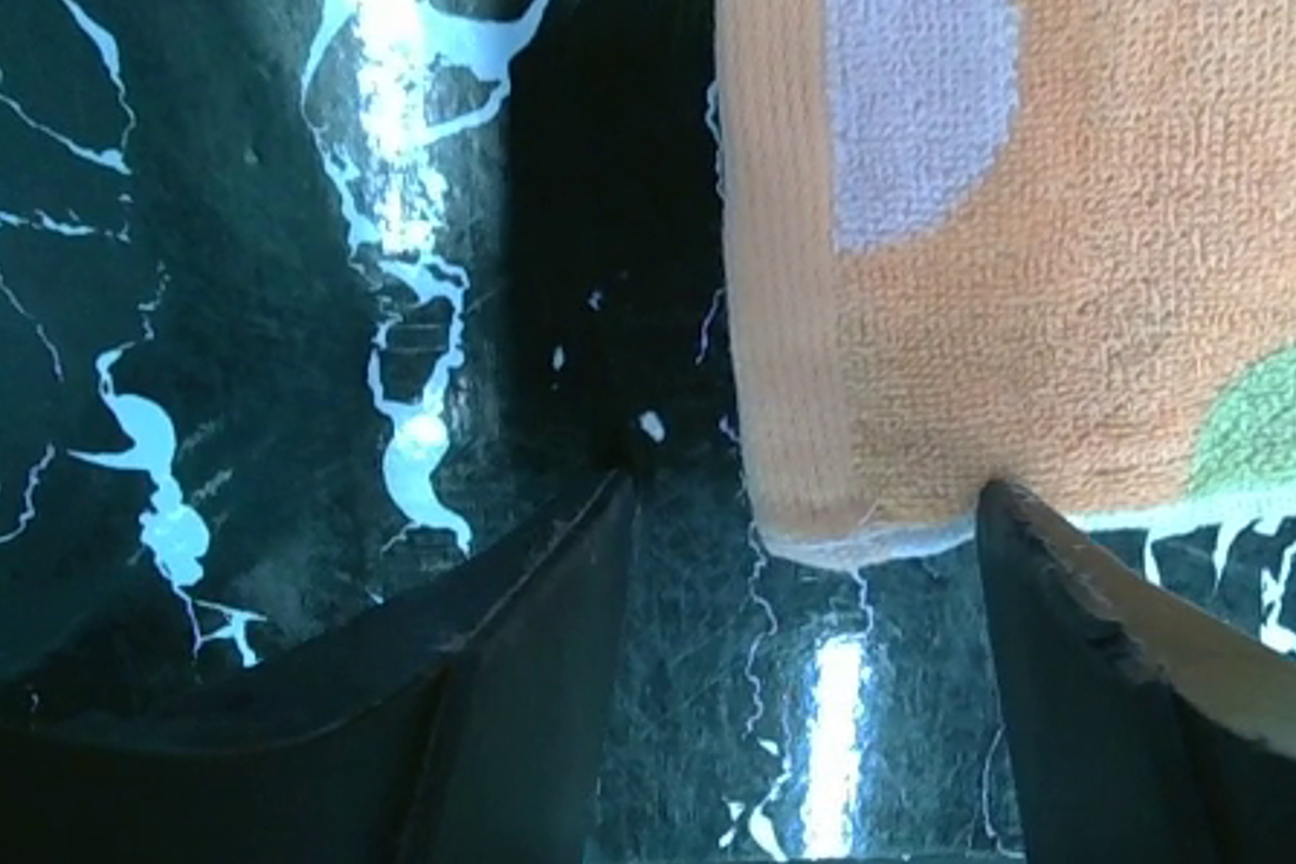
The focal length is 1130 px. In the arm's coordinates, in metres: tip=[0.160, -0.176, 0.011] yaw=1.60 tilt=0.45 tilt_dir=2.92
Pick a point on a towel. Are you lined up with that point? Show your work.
Towel: pixel (1227, 47)
Spot straight below the gripper: (797, 496)
Offset right in the image ≈ 0.051 m
Offset up in the image ≈ 0.060 m
Image right, in the arm's axes = (cos(yaw), sin(yaw)) = (cos(1.60), sin(1.60)) = (-0.029, 1.000)
Image up, in the arm's axes = (-sin(yaw), cos(yaw)) = (-1.000, -0.029)
Move = offset right × image right + offset up × image up = 0.051 × (-0.029, 1.000) + 0.060 × (-1.000, -0.029) = (-0.061, 0.049) m
New position = tip + move = (0.160, -0.176) + (-0.061, 0.049) = (0.099, -0.127) m
Length of the move = √((-0.061)² + 0.049²) = 0.078 m
Lined up (within 0.02 m)? 0.078 ≥ 0.02, so no
